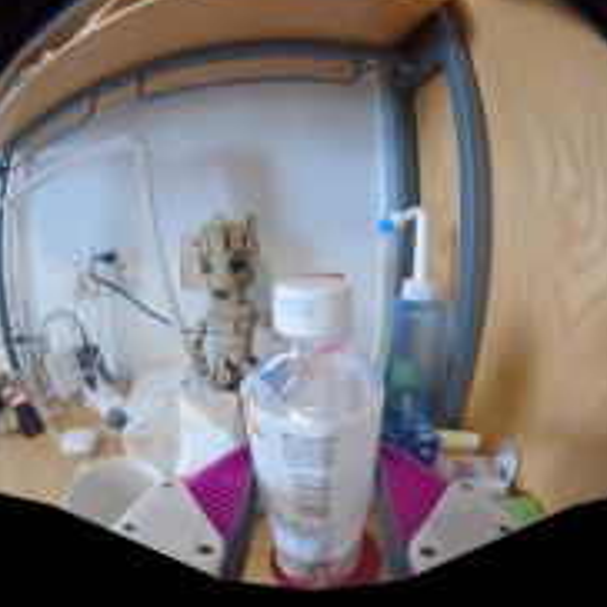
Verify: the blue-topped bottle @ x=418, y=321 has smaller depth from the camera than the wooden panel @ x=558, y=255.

no

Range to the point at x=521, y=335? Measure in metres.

~0.209 m

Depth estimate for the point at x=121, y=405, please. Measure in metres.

~0.322 m

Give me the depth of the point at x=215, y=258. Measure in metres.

~0.279 m

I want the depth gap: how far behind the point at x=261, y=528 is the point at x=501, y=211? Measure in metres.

~0.035 m

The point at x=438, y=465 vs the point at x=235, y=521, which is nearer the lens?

the point at x=235, y=521

